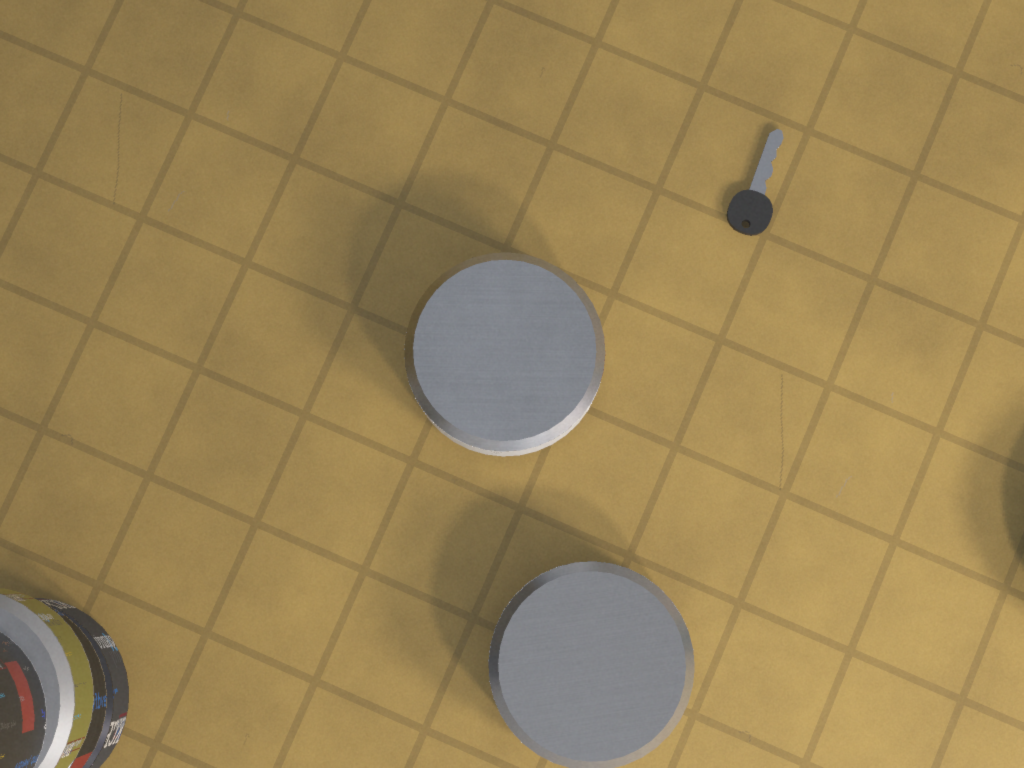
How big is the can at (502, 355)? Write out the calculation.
Physical size ≈ 8.5 cm
Endpoints: (459, 444), (549, 263)
Apparent size = √((549 − 459)² + (444 − 263)²) = 202 px
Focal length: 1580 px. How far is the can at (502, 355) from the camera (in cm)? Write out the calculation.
Depth = focal length × physical size ÷ apparent size = 1580 × 8.5 ÷ 202 = 66.5 cm
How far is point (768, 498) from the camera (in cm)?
69.0
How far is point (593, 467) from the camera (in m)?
0.692
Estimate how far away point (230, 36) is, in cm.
71.6
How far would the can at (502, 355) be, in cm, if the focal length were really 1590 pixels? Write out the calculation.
Depth = focal length × physical size ÷ apparent size = 1590 × 8.5 ÷ 202 = 66.9 cm
